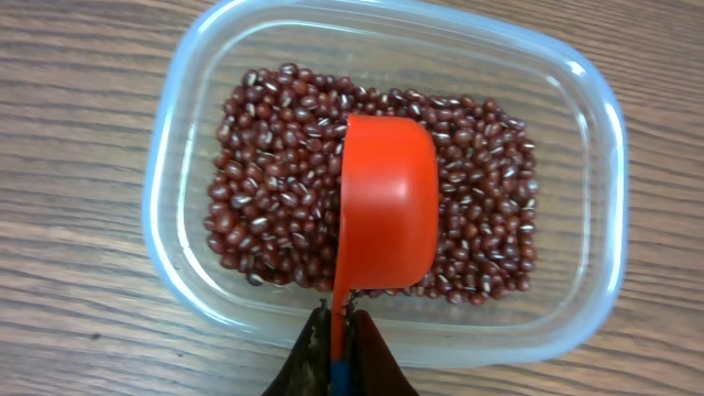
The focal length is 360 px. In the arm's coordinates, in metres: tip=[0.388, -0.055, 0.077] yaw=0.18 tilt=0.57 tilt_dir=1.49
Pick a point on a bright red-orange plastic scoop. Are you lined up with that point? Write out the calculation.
Bright red-orange plastic scoop: at (389, 165)
Where the gripper would land: (322, 285)
Offset right in the picture ≈ 0.011 m
Offset up in the picture ≈ 0.044 m
Picture right, in the arm's axes = (cos(yaw), sin(yaw)) = (cos(0.18), sin(0.18)) = (0.984, 0.179)
Picture up, in the arm's axes = (-sin(yaw), cos(yaw)) = (-0.179, 0.984)
Move = offset right × picture right + offset up × picture up = 0.011 × (0.984, 0.179) + 0.044 × (-0.179, 0.984) = (0.003, 0.045) m
New position = tip + move = (0.388, -0.055) + (0.003, 0.045) = (0.391, -0.010) m
Distance to move = √(0.003² + 0.045²) = 0.045 m
Lined up (within 0.02 m)? 0.045 ≥ 0.02, so no
